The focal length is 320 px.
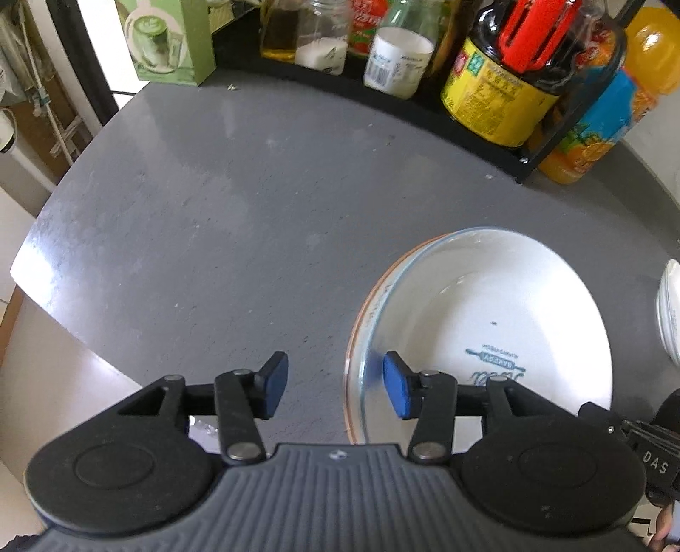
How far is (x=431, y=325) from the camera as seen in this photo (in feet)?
0.639

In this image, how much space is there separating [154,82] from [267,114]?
0.156 meters

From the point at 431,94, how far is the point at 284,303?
25.1 centimetres

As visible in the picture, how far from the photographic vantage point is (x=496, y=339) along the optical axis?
0.202 meters

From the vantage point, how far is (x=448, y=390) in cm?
8.9

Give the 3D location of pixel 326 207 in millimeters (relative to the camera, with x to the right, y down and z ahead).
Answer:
(-8, -54, 228)

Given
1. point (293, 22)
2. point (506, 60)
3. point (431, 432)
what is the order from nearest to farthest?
point (431, 432)
point (506, 60)
point (293, 22)

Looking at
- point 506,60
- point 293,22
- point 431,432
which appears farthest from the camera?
point 293,22

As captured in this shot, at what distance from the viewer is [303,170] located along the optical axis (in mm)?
237

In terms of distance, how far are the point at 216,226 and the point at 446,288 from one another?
0.540 feet

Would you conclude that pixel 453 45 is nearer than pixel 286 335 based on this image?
No

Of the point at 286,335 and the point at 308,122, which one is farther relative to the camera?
the point at 308,122

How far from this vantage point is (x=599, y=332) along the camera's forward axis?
17.8cm

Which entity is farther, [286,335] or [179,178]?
[179,178]

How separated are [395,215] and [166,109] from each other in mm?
243

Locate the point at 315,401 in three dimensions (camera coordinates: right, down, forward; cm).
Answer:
(-1.3, 7.4, 18.4)

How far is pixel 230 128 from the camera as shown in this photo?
242 millimetres

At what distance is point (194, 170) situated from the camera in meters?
0.224

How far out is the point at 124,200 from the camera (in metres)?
0.208

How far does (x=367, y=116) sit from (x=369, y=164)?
2.45 inches

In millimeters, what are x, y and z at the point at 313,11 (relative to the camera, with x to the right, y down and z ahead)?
(-21, -232, 196)

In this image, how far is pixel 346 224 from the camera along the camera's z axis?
0.226 m

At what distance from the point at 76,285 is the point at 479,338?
301 mm
